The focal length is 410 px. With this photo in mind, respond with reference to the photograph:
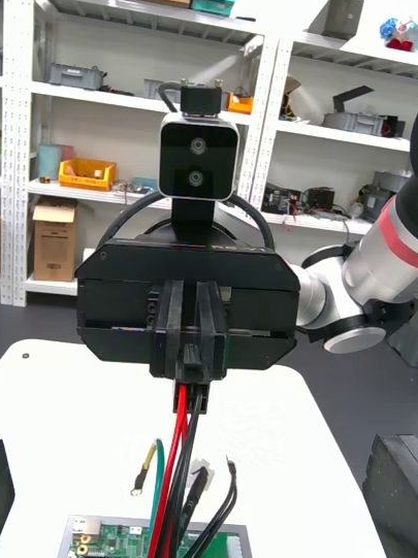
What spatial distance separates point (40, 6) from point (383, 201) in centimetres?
261.3

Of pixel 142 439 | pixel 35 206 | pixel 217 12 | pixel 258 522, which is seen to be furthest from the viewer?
pixel 35 206

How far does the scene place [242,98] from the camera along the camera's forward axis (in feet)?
8.502

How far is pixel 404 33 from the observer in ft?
8.642

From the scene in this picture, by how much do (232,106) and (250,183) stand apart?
0.500 m

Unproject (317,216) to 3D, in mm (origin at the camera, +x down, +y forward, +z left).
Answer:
(-474, 3044, -810)

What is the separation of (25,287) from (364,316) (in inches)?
104.51

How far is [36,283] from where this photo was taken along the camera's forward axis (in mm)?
2731

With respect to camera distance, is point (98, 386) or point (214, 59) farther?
point (214, 59)

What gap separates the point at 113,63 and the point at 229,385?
263.5 cm

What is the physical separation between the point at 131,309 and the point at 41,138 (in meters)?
2.982

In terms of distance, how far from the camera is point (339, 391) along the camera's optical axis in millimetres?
2453

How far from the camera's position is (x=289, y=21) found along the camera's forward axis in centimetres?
250.5

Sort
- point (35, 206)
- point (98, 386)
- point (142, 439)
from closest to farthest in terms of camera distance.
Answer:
point (142, 439), point (98, 386), point (35, 206)

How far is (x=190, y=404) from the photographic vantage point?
0.476ft

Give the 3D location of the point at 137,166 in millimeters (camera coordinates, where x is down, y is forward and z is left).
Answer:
(-848, 3013, 536)

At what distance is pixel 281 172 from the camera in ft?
10.356

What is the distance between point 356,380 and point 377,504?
9.005 ft

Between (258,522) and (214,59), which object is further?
(214,59)

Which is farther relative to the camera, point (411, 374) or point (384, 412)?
point (411, 374)

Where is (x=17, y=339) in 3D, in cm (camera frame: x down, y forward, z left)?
(35.5, 233.0, 111.7)

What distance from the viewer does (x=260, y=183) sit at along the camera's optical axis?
2.693 metres

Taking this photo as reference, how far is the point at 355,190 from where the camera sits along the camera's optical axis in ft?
10.747
